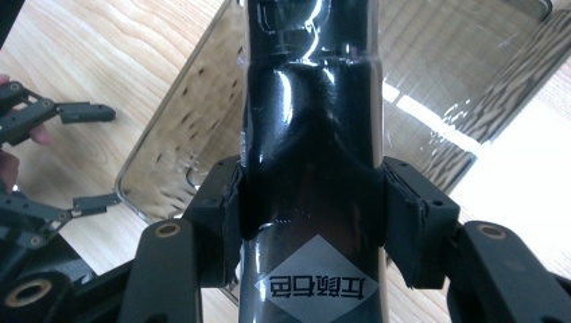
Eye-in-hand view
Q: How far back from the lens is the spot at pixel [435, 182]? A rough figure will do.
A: That's 21 centimeters.
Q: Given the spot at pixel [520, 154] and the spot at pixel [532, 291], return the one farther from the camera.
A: The spot at pixel [520, 154] is deeper.
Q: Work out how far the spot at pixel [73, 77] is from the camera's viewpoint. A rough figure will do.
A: That's 29 centimeters.
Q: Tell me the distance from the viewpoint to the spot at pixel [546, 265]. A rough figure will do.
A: Somewhere near 19 centimeters.
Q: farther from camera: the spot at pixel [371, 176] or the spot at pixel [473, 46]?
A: The farther one is the spot at pixel [473, 46].
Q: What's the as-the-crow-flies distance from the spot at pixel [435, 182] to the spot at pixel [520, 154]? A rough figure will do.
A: ~6 centimeters
